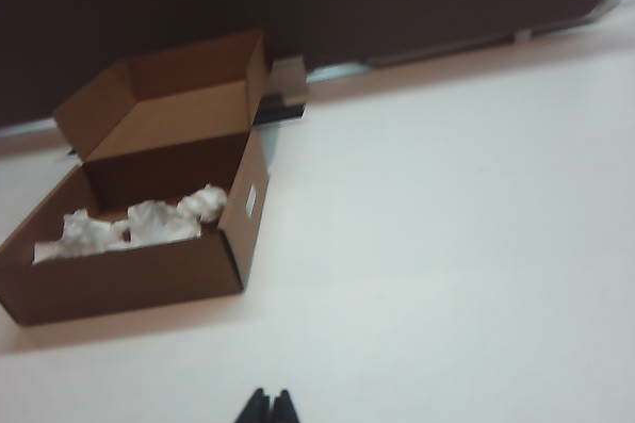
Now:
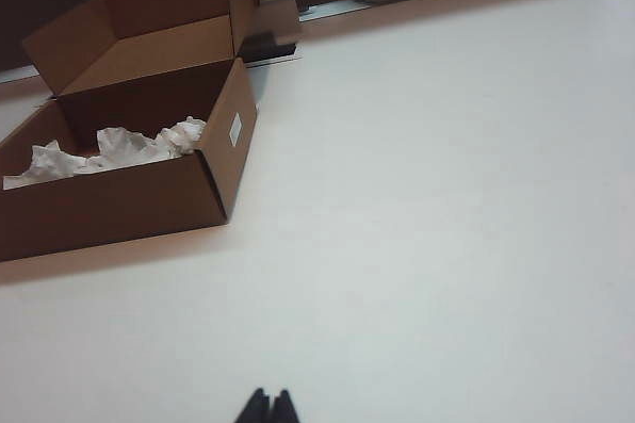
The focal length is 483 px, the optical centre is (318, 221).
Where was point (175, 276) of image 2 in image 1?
[197, 346]
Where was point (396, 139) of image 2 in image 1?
[400, 210]
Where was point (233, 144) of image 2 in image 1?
[249, 215]
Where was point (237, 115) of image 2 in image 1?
[252, 186]
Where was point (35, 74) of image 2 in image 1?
[53, 127]
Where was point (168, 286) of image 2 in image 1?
[191, 356]
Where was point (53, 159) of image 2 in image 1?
[82, 227]
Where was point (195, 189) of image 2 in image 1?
[216, 263]
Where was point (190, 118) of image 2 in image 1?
[208, 186]
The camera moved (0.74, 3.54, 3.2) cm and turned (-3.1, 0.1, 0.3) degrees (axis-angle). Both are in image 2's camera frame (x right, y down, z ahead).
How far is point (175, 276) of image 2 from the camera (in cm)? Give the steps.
In image 1: (197, 346)
Lens distortion: small
With the camera's turn undone = (197, 346) rotated by (3.1, -0.1, -0.3) degrees = (198, 319)
Shift in y = 319 − 276 = 43 px
Pixels from centre = 319 − 221 = 98 px
Depth = (focal length × move down − pixels from centre × move ahead) / shift = (483 × 3.54 − 98 × 3.2) / 43 = (1709.82 − 313.6) / 43 = 1396.22 / 43 = 32.5 cm
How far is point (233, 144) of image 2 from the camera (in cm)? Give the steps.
In image 1: (249, 215)
Lens distortion: small
With the camera's turn undone = (249, 215) rotated by (3.1, -0.1, -0.3) degrees = (248, 189)
Shift in y = 189 − 144 = 45 px
Pixels from centre = 189 − 221 = -32 px
Depth = (focal length × move down − pixels from centre × move ahead) / shift = (483 × 3.54 − (-32) × 3.2) / 45 = (1709.82 − (-102.4)) / 45 = 1812.22 / 45 = 40.3 cm
